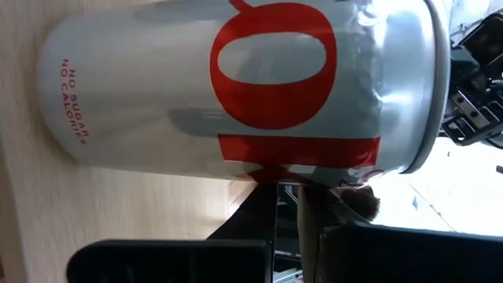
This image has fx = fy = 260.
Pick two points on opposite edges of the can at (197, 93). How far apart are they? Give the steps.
True span ≈ 12.9 cm
Edges: (38, 93), (446, 93)
Apparent span = 446 − 38 = 408 px
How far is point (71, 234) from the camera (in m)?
0.103
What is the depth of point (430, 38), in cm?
7.2
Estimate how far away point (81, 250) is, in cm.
3.5
